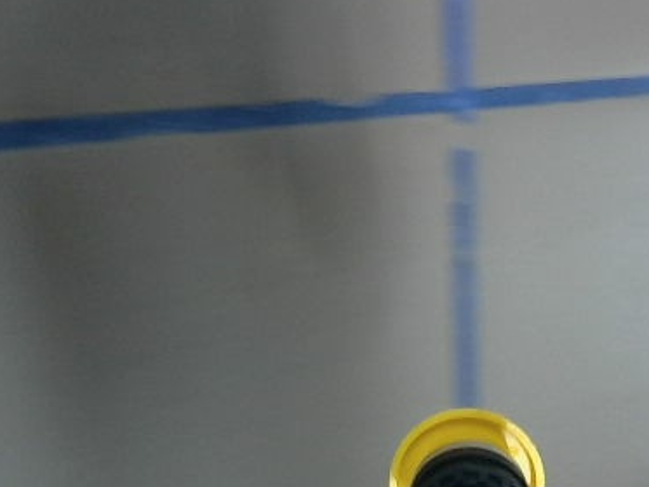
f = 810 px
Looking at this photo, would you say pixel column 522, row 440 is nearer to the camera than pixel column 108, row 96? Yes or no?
Yes.

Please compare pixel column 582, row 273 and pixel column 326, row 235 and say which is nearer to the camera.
Closer: pixel column 326, row 235

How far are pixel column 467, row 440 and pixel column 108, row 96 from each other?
Around 19.7 cm.

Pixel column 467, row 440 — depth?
Roughly 18.8 cm from the viewpoint.

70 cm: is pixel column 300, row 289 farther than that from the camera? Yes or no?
No.

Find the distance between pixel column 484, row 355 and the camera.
Looks like 39.3 cm.

